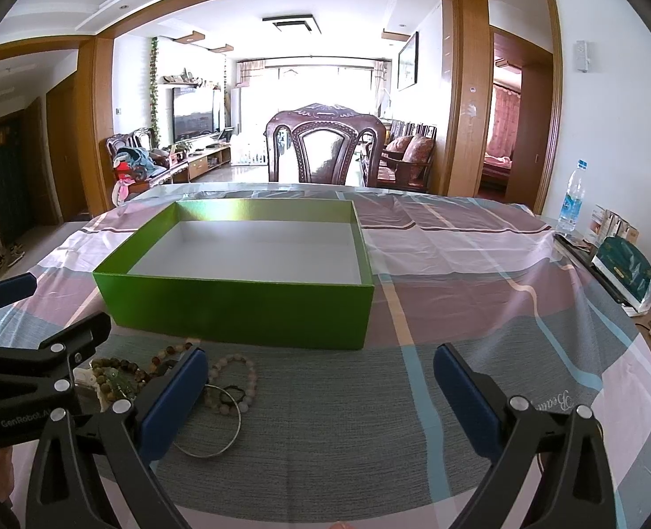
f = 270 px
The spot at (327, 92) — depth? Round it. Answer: roughly 473cm
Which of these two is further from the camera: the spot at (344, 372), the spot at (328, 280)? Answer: the spot at (328, 280)
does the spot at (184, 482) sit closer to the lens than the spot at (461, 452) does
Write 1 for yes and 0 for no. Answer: 1
